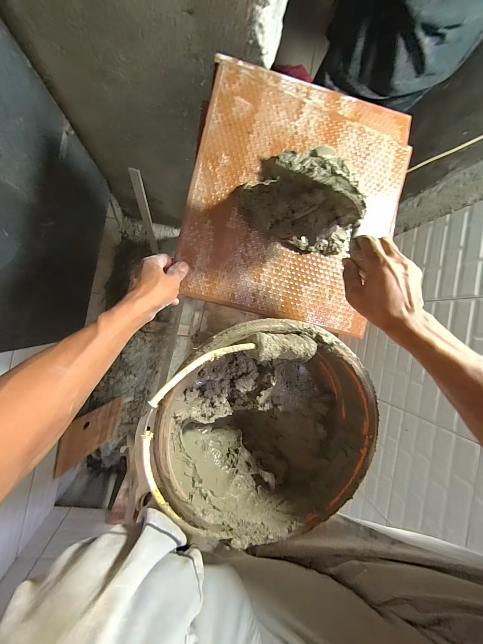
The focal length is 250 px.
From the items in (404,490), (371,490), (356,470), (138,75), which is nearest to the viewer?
(356,470)

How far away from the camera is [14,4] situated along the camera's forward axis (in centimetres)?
46.9

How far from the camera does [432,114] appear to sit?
1026mm

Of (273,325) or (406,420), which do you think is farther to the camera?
(406,420)

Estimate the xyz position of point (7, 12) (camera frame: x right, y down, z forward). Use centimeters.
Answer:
(-44.7, -59.2, 48.5)

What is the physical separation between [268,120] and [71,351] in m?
0.485

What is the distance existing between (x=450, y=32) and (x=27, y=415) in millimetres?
1079

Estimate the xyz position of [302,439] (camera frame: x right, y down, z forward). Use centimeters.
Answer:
(9.3, 17.9, 38.7)

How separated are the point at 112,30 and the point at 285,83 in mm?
344

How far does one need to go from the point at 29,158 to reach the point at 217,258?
1.862 feet

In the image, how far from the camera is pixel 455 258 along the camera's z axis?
84.2 centimetres

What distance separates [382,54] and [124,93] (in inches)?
26.43

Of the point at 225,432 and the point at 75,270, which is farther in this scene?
the point at 75,270

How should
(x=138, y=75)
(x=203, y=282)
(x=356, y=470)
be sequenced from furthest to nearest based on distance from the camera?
(x=138, y=75) → (x=203, y=282) → (x=356, y=470)

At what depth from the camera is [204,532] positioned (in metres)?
0.260

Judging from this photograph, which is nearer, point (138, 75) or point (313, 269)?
point (313, 269)

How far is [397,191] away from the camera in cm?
51.1

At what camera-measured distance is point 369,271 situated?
1.072 feet

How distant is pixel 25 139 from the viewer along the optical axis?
58.8cm

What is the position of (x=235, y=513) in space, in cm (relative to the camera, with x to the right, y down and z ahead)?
(-0.8, 23.8, 31.5)

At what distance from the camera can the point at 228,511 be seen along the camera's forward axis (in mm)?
313

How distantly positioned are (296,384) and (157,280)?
0.253m

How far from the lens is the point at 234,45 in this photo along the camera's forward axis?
1.510 feet
